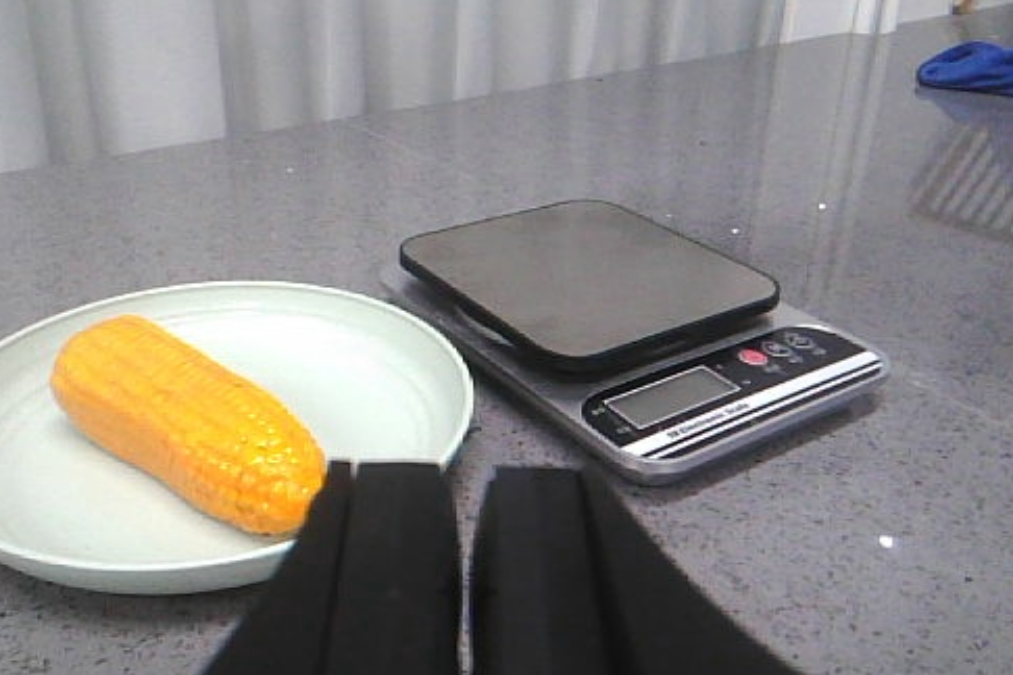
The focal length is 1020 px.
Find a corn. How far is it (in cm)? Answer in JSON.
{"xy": [157, 401], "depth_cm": 35.6}
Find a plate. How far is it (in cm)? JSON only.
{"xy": [369, 378], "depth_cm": 42.6}
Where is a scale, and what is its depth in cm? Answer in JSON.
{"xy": [670, 359], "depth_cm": 42.2}
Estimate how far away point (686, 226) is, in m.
0.619
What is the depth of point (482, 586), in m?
0.097
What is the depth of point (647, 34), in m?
1.019
